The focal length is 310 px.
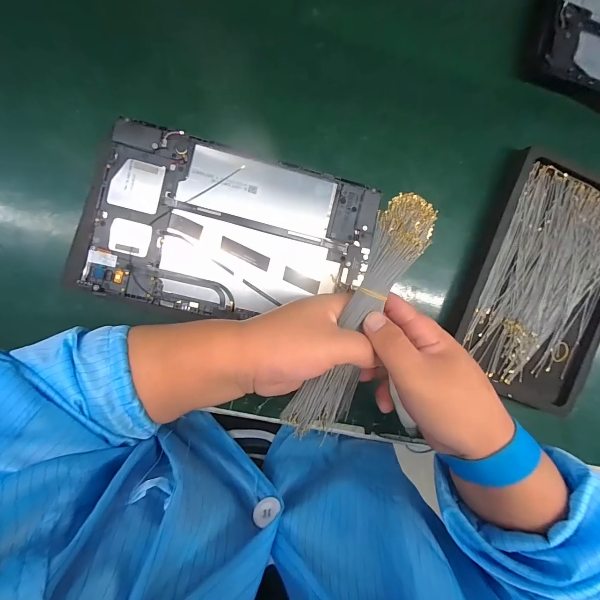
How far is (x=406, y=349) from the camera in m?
0.20

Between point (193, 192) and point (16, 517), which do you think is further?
point (193, 192)

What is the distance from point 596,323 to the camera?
33.2 centimetres

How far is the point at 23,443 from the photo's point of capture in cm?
15.5

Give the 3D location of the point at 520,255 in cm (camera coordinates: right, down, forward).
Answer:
(22.8, -4.6, 32.3)

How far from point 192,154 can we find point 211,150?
17 mm

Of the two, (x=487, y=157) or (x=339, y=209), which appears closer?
(x=339, y=209)

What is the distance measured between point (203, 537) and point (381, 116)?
0.37m

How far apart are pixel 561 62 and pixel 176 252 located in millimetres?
424

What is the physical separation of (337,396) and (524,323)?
0.22m

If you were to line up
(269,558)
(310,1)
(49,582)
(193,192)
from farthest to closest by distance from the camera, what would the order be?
(310,1), (193,192), (269,558), (49,582)

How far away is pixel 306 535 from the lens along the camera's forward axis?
0.21 m

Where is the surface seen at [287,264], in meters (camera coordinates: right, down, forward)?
(-0.012, -0.033, 0.288)

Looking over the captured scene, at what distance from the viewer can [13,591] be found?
0.11 metres

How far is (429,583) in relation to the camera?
0.589ft

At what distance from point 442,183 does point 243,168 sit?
0.20 m

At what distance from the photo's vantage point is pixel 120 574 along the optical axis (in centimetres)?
14.2

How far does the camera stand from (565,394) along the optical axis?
33.5cm

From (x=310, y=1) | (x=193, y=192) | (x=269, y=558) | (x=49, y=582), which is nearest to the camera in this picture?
(x=49, y=582)

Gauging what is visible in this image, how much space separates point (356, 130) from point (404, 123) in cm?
4.8

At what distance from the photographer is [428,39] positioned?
31.4 centimetres

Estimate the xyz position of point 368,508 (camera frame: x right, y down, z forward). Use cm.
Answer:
(4.7, 14.6, 21.7)

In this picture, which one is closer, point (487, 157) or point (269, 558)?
point (269, 558)
